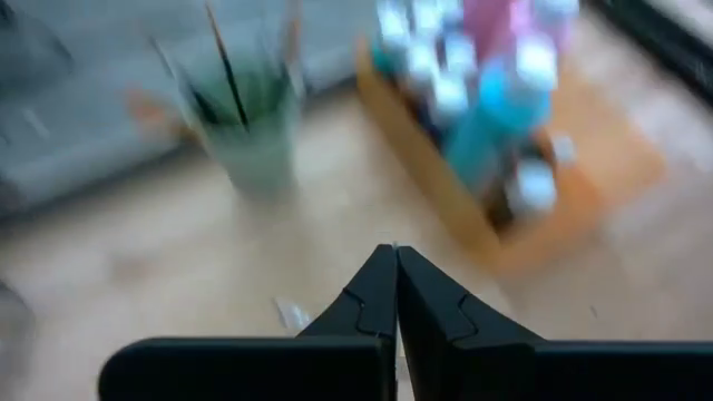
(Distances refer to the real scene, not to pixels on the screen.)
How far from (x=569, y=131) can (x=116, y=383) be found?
439mm

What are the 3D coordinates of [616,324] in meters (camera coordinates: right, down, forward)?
(0.227, 0.106, 0.315)

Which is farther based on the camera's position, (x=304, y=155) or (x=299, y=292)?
(x=304, y=155)

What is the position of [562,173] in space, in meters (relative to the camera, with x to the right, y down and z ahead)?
(0.214, -0.032, 0.378)

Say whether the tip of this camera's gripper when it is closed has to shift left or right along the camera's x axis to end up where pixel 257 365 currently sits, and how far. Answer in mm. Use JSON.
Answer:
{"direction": "left", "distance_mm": 20}

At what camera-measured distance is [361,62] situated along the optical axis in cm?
34.5

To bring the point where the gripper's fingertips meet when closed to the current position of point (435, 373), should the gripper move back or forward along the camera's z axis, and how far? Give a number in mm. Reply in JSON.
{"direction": "back", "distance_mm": 46}

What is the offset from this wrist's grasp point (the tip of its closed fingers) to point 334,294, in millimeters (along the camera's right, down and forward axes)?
(-30, 57, 195)

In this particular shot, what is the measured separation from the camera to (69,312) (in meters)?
0.28

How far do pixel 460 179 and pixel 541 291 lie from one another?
0.422 ft

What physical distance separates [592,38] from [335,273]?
46.2 centimetres

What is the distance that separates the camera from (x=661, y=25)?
47.6 cm

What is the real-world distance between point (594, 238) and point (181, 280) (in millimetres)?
381

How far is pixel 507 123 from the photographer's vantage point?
0.757 ft

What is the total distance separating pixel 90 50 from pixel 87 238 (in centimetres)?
22.6

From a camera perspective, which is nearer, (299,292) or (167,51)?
(299,292)

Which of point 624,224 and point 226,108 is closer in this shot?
point 226,108

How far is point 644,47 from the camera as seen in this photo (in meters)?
0.47

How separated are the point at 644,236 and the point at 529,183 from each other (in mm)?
202

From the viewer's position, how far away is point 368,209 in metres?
0.34

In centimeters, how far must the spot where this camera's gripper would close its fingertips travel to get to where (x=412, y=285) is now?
3.2

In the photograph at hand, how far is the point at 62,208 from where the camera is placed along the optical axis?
313 millimetres

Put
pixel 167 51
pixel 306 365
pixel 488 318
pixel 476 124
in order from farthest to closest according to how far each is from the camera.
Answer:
pixel 167 51
pixel 476 124
pixel 488 318
pixel 306 365

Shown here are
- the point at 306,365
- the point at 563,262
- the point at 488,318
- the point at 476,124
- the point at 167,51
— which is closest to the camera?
the point at 306,365

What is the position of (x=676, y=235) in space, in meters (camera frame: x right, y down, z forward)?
(0.320, 0.032, 0.359)

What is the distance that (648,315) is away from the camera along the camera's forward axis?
0.32 metres

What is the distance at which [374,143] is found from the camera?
1.220 ft
